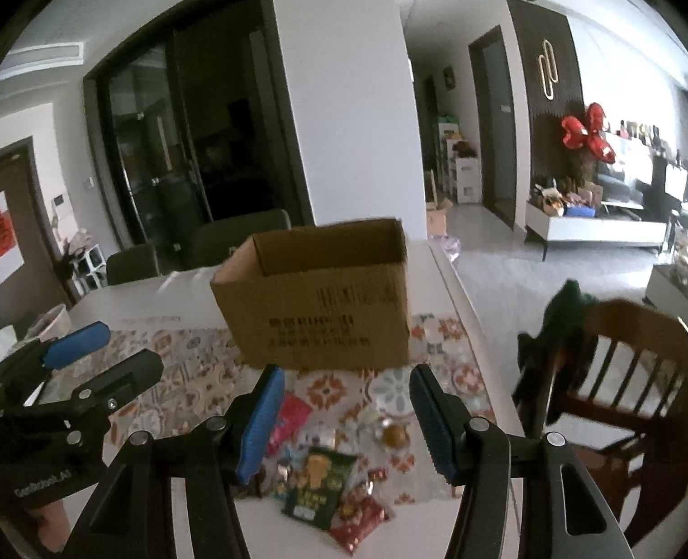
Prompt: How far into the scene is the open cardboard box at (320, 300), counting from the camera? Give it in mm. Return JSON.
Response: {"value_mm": 294}

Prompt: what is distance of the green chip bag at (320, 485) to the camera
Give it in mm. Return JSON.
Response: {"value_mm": 211}

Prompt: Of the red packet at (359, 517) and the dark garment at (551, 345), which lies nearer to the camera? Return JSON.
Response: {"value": "red packet"}

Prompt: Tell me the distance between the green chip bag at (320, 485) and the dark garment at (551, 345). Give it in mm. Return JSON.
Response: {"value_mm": 363}

